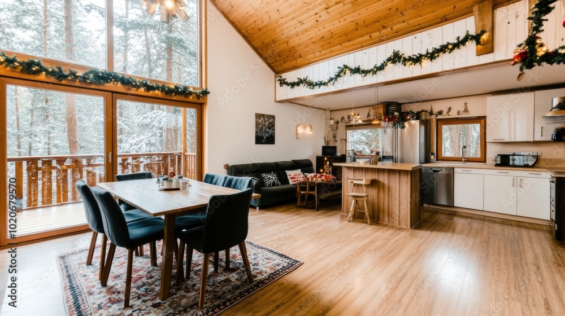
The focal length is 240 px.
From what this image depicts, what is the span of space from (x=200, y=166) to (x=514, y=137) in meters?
6.04

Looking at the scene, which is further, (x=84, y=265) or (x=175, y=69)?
(x=175, y=69)

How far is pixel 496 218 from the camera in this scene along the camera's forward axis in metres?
4.41

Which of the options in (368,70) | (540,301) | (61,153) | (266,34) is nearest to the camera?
(540,301)

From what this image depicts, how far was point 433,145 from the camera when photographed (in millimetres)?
5719

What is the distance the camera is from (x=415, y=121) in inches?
215

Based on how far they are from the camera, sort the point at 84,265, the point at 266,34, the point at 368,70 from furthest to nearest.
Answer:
1. the point at 266,34
2. the point at 368,70
3. the point at 84,265

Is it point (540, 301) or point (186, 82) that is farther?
point (186, 82)

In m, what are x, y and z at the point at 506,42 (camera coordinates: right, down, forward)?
(2.93, -1.52, 3.16)

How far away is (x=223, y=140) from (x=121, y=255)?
293cm

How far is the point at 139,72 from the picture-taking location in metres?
4.15

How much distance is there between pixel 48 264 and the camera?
8.66 feet

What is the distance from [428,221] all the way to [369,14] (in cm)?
366

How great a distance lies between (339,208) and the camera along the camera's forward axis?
5.21 metres

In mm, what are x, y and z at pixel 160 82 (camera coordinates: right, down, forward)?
(-2197, -1355, 4340)

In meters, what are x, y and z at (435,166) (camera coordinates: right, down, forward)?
(3.12, 0.18, 4.93)

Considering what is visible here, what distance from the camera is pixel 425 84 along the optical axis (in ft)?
14.6

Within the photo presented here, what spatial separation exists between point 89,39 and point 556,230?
23.7ft

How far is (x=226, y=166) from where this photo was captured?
17.5 ft

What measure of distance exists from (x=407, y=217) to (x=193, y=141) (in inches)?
165

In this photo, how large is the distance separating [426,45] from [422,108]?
2459mm

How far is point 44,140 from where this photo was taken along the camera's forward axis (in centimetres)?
344

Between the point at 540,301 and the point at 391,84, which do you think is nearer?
the point at 540,301
